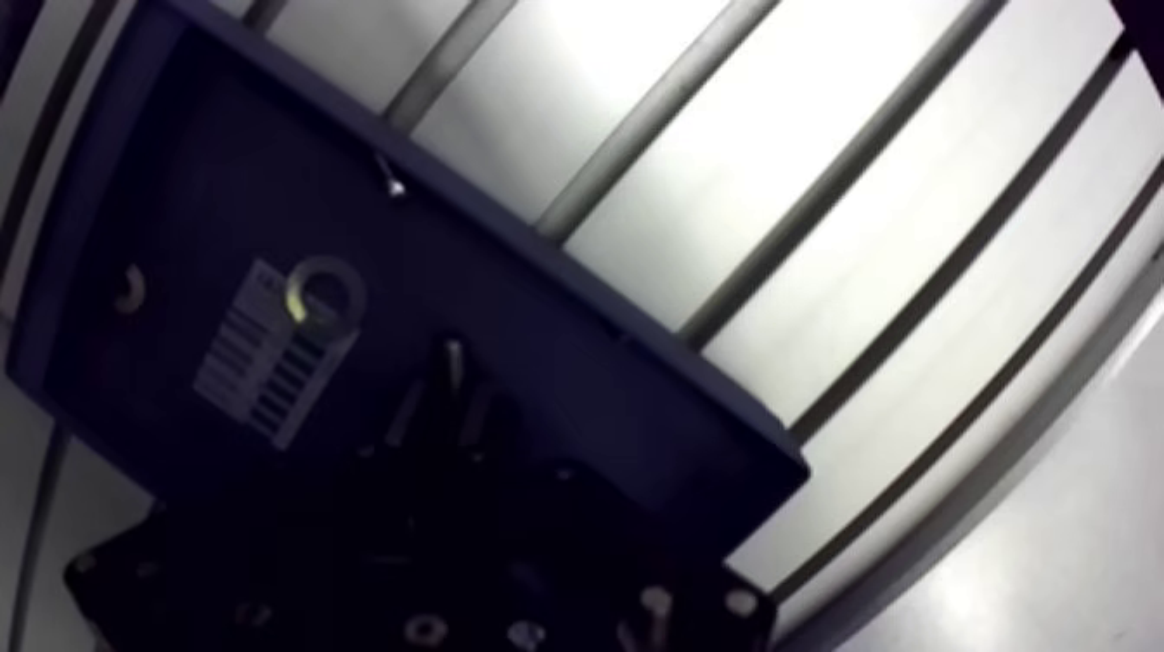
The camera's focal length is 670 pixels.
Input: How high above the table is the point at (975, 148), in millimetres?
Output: About 0 mm
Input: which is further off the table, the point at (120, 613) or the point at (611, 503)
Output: The point at (120, 613)
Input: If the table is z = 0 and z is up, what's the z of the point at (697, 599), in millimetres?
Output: About 95 mm
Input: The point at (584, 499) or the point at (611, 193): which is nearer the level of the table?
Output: The point at (611, 193)
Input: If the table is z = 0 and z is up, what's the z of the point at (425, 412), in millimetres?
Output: About 27 mm
